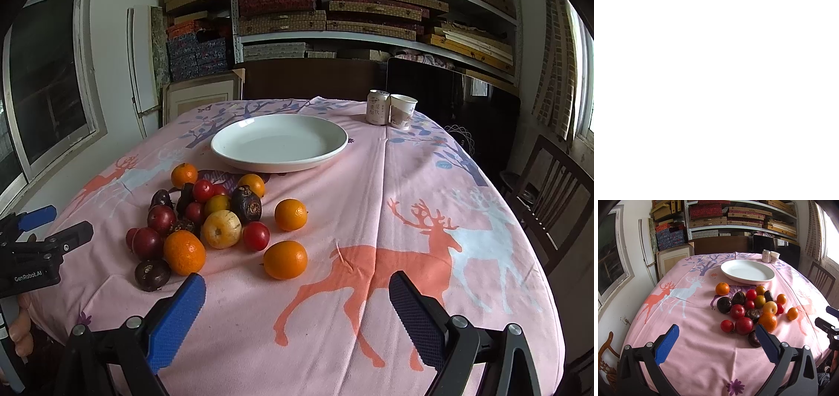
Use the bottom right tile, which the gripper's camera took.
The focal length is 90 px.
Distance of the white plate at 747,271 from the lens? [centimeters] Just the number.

42.9

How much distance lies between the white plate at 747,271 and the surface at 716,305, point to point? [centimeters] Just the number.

26.4

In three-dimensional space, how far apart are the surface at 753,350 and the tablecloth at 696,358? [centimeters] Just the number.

11.6

